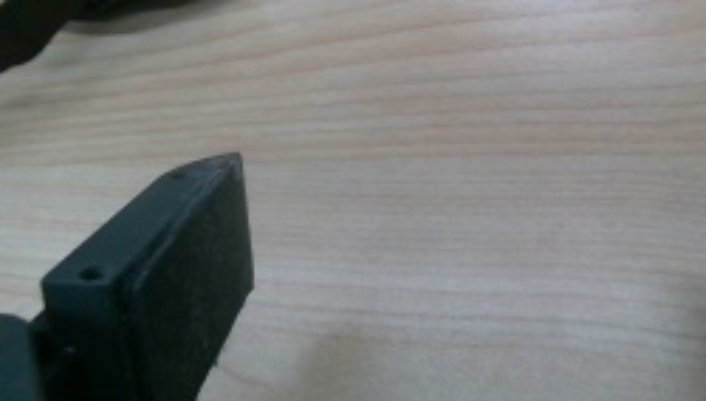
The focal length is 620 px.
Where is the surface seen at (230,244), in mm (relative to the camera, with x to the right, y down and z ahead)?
(-17, 6, 93)

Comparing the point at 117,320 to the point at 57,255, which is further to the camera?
the point at 57,255

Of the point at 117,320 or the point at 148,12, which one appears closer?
the point at 117,320

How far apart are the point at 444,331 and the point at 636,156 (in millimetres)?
55

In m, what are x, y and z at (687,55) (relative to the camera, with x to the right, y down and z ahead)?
(0.078, -0.034, 0.132)

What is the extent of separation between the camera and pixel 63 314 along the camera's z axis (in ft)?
0.224

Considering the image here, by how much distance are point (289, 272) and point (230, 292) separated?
4.0cm

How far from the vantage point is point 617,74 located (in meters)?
0.134

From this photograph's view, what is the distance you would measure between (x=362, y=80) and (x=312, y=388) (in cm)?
7.3

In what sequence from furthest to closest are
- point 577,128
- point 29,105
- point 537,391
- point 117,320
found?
1. point 29,105
2. point 577,128
3. point 537,391
4. point 117,320

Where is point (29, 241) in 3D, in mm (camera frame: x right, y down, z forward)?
(-71, 9, 149)

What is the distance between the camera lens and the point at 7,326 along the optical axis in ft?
0.226

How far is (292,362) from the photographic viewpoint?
12.3 cm

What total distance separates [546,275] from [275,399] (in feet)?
0.185

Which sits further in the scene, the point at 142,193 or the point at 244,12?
the point at 244,12

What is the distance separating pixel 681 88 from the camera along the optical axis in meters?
0.128

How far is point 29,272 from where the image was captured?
14.6 cm

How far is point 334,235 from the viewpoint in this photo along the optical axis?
0.438 ft

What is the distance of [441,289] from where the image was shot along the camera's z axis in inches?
4.79

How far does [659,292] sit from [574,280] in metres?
0.016

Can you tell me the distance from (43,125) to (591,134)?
0.134 meters

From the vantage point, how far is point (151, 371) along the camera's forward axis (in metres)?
0.071

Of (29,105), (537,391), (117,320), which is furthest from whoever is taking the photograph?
(29,105)
